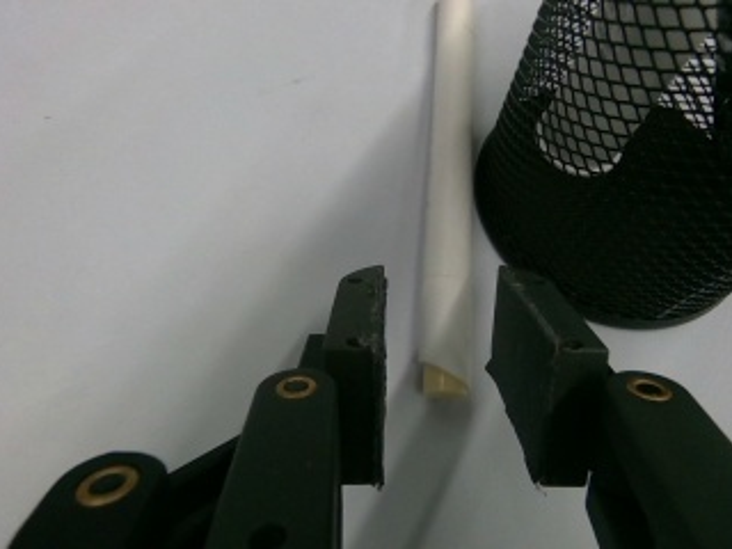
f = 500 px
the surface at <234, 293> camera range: 135 millimetres
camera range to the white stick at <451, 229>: 132 millimetres
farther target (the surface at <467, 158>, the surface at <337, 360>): the surface at <467, 158>
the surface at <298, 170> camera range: 152 millimetres
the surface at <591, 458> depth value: 70 millimetres
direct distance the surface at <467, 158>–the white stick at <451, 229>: 26 millimetres
